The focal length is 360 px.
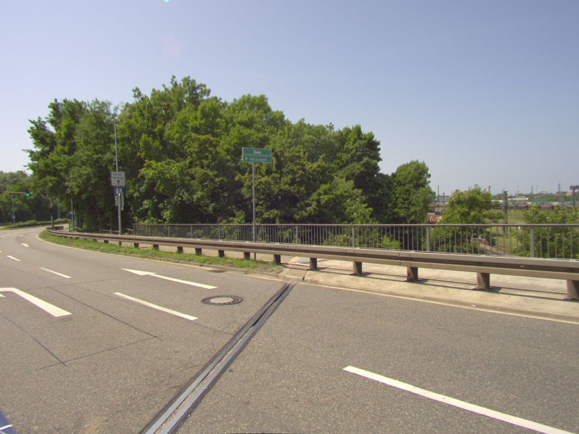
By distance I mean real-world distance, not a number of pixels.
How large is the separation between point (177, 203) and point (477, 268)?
16.2 meters

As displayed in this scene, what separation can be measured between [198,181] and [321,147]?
122 ft

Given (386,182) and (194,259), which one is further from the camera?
(386,182)

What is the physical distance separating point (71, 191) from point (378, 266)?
1152 inches

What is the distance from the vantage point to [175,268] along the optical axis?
36.6 feet

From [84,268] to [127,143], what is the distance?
16.2 metres

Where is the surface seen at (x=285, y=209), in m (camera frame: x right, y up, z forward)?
(-0.24, 0.39, 19.15)

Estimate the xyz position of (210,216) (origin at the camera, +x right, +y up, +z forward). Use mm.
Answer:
(-4959, 10, 22297)

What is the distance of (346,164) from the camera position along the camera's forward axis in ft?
185

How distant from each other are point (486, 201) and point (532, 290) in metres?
33.9

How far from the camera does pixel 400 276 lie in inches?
328

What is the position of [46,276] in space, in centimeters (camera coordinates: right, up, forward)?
(-684, -165, 971)

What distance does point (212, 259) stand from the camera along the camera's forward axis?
12094 millimetres

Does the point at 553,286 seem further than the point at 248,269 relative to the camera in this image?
No

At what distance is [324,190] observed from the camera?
21.9 meters

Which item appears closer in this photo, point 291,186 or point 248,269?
point 248,269

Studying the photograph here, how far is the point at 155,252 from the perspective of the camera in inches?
582

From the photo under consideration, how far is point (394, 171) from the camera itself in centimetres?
7171

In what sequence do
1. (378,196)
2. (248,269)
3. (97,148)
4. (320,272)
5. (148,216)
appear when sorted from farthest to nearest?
(378,196)
(97,148)
(148,216)
(248,269)
(320,272)

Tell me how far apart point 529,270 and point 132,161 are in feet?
81.7

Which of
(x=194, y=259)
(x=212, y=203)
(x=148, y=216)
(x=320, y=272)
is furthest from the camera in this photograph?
(x=148, y=216)

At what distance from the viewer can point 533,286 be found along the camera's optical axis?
6.96 metres

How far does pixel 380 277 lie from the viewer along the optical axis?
27.3ft
